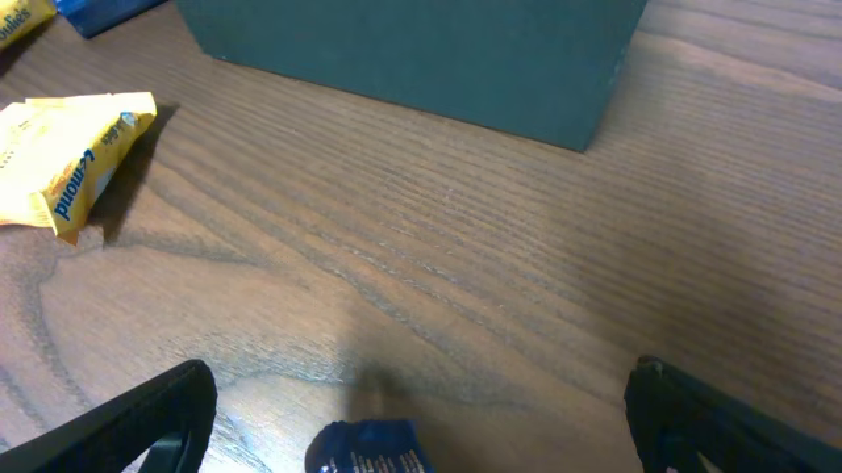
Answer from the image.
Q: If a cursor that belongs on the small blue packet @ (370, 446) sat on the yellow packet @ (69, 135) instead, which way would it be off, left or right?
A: left
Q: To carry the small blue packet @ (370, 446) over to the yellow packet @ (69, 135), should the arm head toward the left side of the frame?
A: yes
